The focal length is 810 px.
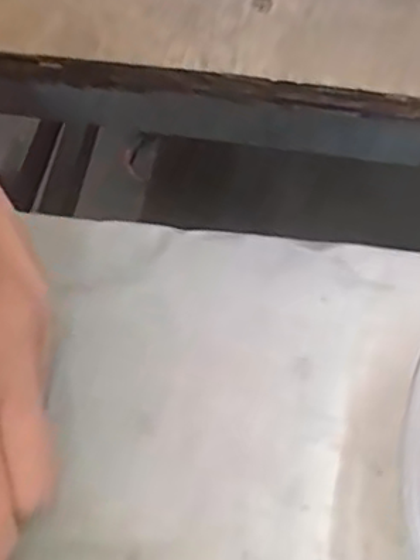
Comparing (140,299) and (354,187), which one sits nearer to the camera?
(140,299)

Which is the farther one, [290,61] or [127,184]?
[127,184]

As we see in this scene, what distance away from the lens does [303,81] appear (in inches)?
10.44

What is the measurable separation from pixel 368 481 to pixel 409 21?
6.14 inches

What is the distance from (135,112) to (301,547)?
170mm

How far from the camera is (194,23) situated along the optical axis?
0.905 ft

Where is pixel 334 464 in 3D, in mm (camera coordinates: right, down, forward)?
(35, 52, 231)

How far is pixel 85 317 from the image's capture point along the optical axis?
25.2 centimetres

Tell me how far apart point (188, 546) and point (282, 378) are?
0.06 metres

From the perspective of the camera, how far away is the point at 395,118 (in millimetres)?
273

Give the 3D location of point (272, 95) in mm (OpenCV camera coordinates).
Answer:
(21, -63, 272)

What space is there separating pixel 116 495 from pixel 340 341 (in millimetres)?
81

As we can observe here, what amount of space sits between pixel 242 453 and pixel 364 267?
7.7 centimetres

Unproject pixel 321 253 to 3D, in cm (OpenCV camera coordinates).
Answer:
(3.8, -0.9, 27.2)

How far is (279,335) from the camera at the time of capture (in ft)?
0.82

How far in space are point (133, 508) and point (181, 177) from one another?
0.17 m

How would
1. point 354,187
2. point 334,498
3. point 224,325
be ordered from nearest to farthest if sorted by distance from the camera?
point 334,498 < point 224,325 < point 354,187

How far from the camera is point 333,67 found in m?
0.27

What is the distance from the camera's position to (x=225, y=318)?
255mm

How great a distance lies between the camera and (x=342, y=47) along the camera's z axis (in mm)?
269

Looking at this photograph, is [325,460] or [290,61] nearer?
[325,460]

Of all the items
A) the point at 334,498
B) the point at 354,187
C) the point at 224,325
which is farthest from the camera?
the point at 354,187

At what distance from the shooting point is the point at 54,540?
218 mm
